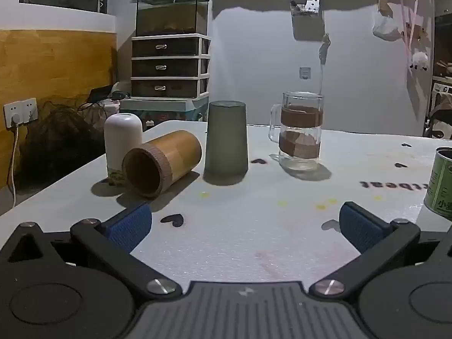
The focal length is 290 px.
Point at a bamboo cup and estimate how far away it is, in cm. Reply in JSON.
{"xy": [162, 166], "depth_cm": 34.8}
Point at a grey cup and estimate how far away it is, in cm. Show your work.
Position in the image: (226, 142)
Opposite edges: (206, 140), (247, 143)
Size in the image = √((247 − 206)² + (143 − 140)²) = 41 px
Actual size ≈ 6.6 cm
Depth = focal length × actual size / size in the image = 290 × 6.6 / 41 = 46.7 cm
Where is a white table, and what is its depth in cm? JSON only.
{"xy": [246, 241], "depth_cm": 28.8}
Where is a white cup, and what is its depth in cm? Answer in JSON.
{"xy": [122, 142], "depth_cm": 38.1}
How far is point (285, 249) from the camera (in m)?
0.276
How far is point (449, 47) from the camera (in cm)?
274.5
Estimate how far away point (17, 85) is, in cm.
76.4
